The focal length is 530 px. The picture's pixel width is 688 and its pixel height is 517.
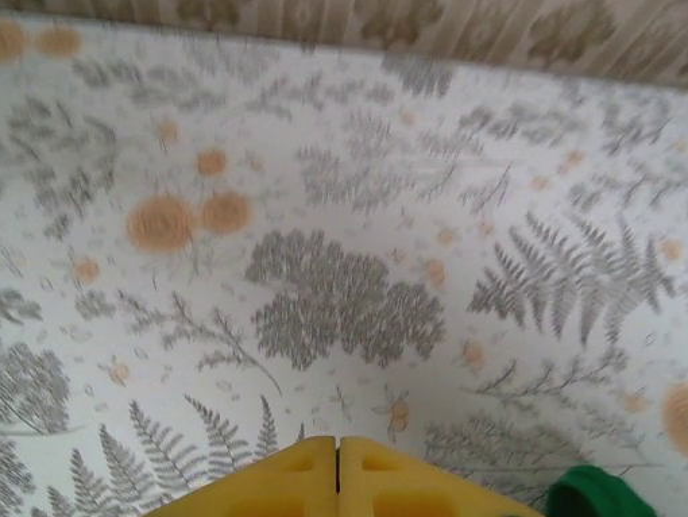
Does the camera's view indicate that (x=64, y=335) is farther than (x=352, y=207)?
No

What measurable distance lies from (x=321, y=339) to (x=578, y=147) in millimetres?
251

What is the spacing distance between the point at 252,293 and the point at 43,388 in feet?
0.42

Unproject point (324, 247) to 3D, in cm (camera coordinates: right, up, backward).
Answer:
(-1.3, 0.7, -34.3)

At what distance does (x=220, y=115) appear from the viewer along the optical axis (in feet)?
1.20

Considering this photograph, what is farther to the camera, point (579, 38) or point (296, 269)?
point (579, 38)

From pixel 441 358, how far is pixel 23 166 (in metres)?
0.29

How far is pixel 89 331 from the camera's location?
0.979ft

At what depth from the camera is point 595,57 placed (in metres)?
0.45

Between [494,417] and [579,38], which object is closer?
[494,417]

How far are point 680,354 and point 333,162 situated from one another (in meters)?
0.27

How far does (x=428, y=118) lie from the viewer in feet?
1.29

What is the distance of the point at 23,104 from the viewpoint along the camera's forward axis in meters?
0.34

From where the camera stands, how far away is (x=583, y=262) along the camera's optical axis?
373mm

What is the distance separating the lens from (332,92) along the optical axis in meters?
0.39

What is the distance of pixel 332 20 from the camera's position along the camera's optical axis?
0.40 meters

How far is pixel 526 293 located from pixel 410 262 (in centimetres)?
8.2

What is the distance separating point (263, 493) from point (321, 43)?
16.12 inches

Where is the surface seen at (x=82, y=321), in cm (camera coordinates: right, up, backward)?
(-15.2, -3.7, -30.0)

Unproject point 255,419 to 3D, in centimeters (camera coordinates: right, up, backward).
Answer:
(-5.1, -9.2, -29.7)

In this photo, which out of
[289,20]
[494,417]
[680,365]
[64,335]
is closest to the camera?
[64,335]

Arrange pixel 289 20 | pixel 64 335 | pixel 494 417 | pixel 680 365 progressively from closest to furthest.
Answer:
pixel 64 335 → pixel 494 417 → pixel 680 365 → pixel 289 20

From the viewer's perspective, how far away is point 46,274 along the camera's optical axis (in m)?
0.30
